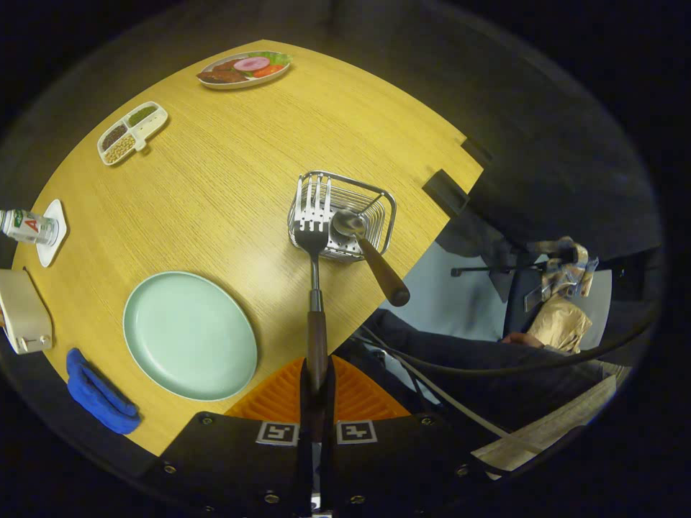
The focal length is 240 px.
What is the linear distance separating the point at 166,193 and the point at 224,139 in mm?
130

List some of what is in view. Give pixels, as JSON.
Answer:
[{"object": "blue cloth", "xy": [100, 395]}, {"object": "divided snack dish", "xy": [132, 132]}, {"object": "fork", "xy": [312, 237]}, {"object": "cream box", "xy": [21, 310]}, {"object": "wire cutlery holder", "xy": [373, 197]}, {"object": "small bottle", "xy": [27, 225]}]

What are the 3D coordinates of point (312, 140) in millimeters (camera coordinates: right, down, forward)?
(-46, -209, 318)

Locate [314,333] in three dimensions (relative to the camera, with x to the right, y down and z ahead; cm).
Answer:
(-1.8, 5.1, 13.3)

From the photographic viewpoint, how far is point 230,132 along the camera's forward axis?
0.290 m

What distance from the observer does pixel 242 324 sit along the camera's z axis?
26.0cm

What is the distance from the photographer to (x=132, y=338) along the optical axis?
202 millimetres

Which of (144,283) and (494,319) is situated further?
(494,319)

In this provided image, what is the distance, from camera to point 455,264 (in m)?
1.244

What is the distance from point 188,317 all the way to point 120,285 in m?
0.139

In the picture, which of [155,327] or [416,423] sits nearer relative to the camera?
[416,423]

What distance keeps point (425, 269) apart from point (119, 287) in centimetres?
122.5

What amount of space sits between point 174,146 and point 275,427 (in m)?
0.430

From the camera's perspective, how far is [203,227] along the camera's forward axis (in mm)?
270

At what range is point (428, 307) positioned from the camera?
3.879ft

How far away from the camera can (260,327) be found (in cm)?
27.5

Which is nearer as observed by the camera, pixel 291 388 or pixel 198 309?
pixel 291 388

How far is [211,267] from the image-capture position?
0.268 m
